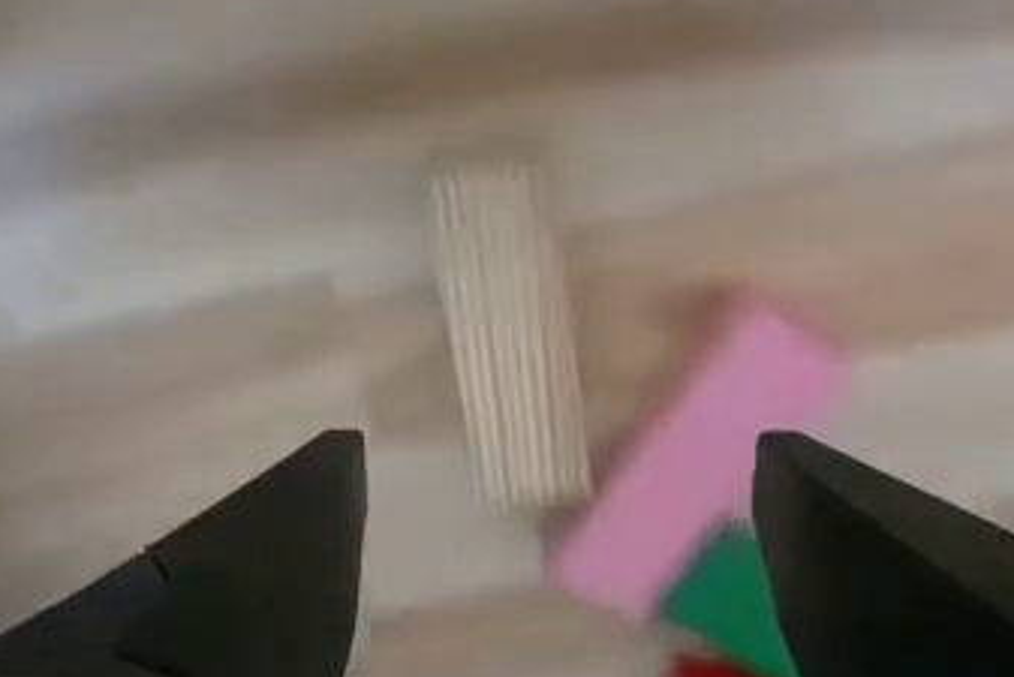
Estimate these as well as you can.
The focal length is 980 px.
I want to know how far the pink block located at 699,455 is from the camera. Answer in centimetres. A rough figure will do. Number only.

21

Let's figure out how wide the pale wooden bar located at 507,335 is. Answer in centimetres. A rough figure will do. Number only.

3

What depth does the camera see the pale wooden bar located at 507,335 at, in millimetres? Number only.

203

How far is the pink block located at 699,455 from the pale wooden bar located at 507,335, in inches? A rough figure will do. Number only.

2

